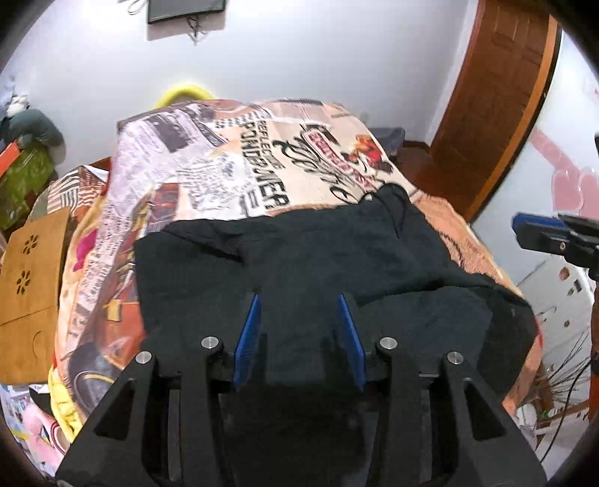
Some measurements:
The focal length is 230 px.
Is pixel [412, 101] or the printed newspaper-pattern blanket @ [225, 161] the nearer one? Format: JSON
=> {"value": "printed newspaper-pattern blanket @ [225, 161]"}
Taking pixel [201, 227] as the reference, how far behind it is pixel [457, 75] in depth? Answer in cm. Format: JSON
=> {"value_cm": 97.6}
what is distance of pixel [281, 146] to the camera
Answer in cm. Format: JSON
=> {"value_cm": 52.9}
48 cm: is pixel [290, 56] farther than that from the camera? Format: JSON
=> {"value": true}
depth of pixel [451, 89]
Answer in cm. Format: JSON
=> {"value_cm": 138.7}
